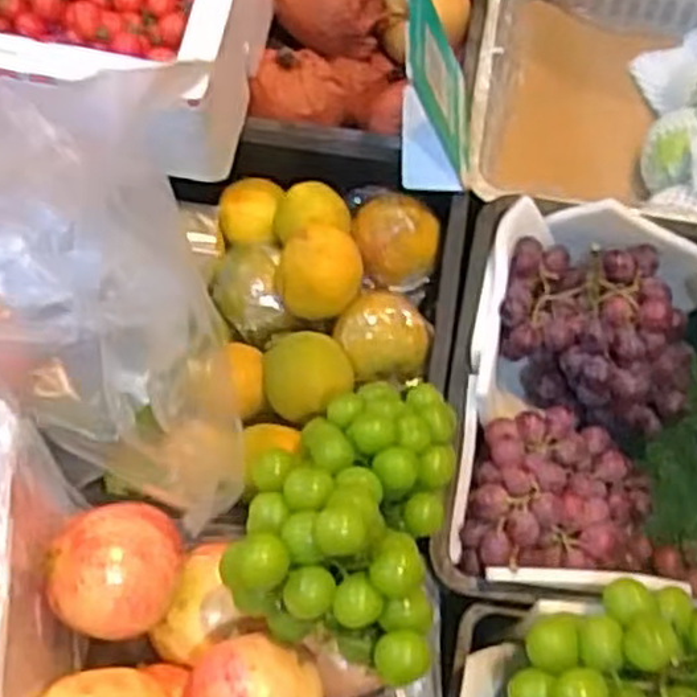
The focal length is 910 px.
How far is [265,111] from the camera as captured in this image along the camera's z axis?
0.81 m

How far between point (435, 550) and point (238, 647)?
0.541ft

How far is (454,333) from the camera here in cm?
72.1

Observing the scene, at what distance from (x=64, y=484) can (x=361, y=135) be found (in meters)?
0.38

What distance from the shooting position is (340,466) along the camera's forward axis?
0.58 m

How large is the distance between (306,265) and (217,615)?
272 millimetres

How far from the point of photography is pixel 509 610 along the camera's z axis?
25.63 inches

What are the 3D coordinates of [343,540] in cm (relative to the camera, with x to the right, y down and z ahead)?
(-0.2, 10.8, 50.6)

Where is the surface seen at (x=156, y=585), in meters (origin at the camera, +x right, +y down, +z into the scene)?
(-0.122, 0.154, 0.591)

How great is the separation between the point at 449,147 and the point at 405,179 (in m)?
0.07

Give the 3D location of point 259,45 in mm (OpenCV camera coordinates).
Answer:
(-74, -261, 823)

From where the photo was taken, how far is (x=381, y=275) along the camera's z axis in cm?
79.2

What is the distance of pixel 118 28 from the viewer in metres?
0.78

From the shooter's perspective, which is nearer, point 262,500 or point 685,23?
point 262,500

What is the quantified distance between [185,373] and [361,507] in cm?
15.4

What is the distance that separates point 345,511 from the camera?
52.0 centimetres

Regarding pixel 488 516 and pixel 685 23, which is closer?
pixel 488 516

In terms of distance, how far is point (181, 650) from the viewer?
2.065ft

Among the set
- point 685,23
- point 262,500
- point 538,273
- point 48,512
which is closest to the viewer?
point 262,500

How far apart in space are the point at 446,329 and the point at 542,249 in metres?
0.10

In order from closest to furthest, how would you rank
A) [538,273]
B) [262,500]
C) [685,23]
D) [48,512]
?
[262,500]
[48,512]
[538,273]
[685,23]

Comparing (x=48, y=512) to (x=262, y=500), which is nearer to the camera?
(x=262, y=500)

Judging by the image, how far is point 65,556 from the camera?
1.955ft
